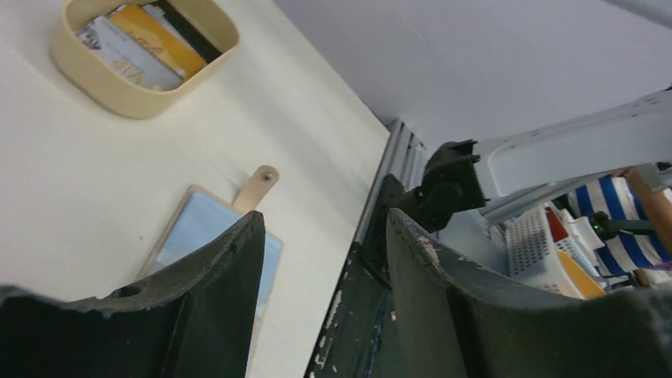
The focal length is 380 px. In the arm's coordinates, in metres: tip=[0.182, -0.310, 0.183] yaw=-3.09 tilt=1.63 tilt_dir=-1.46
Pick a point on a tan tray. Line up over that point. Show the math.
Tan tray: at (127, 100)
Going straight down, the gripper lands at: (153, 340)
Offset right in the image ≈ -0.084 m
Offset up in the image ≈ 0.154 m
Image right, in the arm's axes = (cos(yaw), sin(yaw)) = (cos(-3.09), sin(-3.09)) = (-0.999, -0.052)
Image up, in the arm's axes = (-sin(yaw), cos(yaw)) = (0.052, -0.999)
Move = offset right · image right + offset up · image up = -0.084 · (-0.999, -0.052) + 0.154 · (0.052, -0.999) = (0.092, -0.149) m
Target = tip + move = (0.182, -0.310) + (0.092, -0.149) = (0.274, -0.459) m
Distance to move = √(0.092² + (-0.149)²) = 0.175 m
Lined up before moving (within 0.02 m)? 0.175 ≥ 0.02, so no
